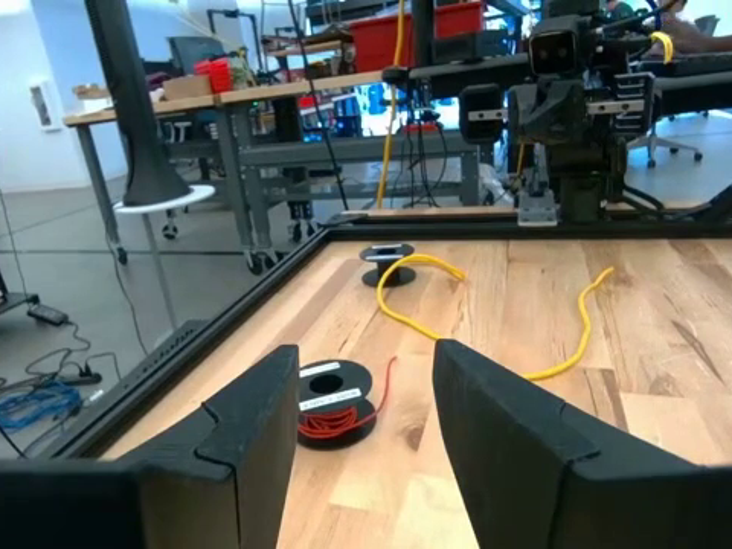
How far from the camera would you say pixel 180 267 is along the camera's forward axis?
121.34 inches

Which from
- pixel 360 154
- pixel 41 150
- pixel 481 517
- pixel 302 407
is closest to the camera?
pixel 481 517

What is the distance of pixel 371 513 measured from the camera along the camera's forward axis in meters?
0.291

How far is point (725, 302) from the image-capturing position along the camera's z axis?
49.1cm

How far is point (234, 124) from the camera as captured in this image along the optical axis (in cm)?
263.0

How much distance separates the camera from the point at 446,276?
614mm

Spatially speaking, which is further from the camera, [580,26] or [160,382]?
[580,26]

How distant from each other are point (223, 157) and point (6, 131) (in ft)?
12.537

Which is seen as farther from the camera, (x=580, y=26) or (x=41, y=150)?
(x=41, y=150)

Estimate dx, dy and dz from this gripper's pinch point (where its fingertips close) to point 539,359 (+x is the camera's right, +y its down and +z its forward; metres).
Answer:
(0.144, 0.052, 0.319)

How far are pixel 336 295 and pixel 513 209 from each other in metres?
0.358

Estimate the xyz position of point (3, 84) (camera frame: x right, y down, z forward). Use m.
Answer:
(-3.714, -1.950, 4.739)

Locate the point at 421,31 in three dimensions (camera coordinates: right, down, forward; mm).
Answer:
(115, -514, 1057)

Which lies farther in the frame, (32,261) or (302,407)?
(32,261)

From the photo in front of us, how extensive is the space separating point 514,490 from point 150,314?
261.4 cm

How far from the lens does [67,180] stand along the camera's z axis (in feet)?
16.895

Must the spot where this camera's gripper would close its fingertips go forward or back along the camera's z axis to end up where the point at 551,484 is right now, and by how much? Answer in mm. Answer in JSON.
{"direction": "back", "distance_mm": 47}

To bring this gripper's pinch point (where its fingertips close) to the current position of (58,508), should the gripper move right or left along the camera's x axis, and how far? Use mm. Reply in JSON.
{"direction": "left", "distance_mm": 22}

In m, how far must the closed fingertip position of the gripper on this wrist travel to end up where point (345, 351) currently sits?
0.366

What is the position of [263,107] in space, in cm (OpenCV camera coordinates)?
(-64.6, -103.8, 303.3)

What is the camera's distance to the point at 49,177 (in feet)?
16.819

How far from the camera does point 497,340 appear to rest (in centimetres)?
46.4

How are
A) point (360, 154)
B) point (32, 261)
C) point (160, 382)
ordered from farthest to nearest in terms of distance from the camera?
point (32, 261), point (360, 154), point (160, 382)

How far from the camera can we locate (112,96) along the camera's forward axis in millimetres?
1736

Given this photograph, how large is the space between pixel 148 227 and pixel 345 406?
6.104 feet

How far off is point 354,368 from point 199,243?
342.3 cm

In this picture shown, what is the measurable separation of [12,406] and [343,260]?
69.79 inches
